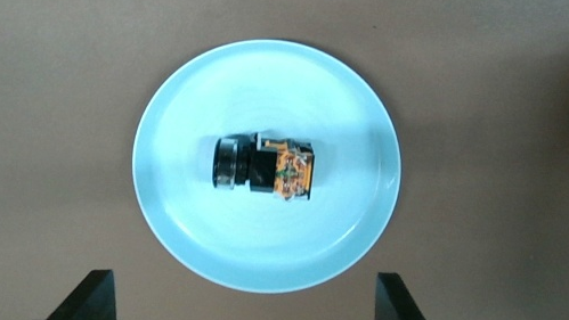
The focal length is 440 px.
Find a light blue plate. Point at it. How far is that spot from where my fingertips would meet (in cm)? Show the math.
Where the fingertips would meet: pixel (245, 295), depth ≈ 16.4 cm
Light blue plate: pixel (248, 240), depth ≈ 33.6 cm
Forward = object depth − fingertip depth = 33.6 − 16.4 = 17.2 cm
Right of the fingertips ≈ -0.8 cm
Down from the fingertips ≈ 2.3 cm
Total distance = √(forward² + right² + down²) = √(17.2² + (-0.8)² + 2.3²) = 17.4 cm
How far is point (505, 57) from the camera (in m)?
0.299
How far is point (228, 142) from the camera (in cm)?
30.0
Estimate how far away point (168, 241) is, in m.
0.326
